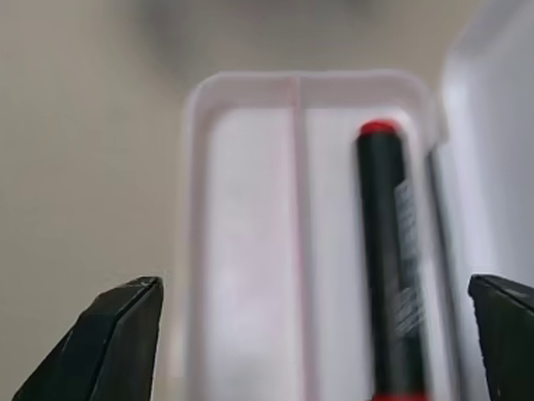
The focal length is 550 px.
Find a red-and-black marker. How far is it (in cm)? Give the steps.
Position in the image: (396, 281)
Endpoints: (371, 318), (418, 315)
Span in the image = sqrt((418 - 371)^2 + (318 - 315)^2) = 47 px
Actual span ≈ 1.4 cm
Distance = focal length * actual span / span in the image = 550 * 1.4 / 47 = 16.4 cm
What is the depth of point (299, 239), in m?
0.180
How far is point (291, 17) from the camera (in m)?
0.216
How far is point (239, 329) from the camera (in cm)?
17.0
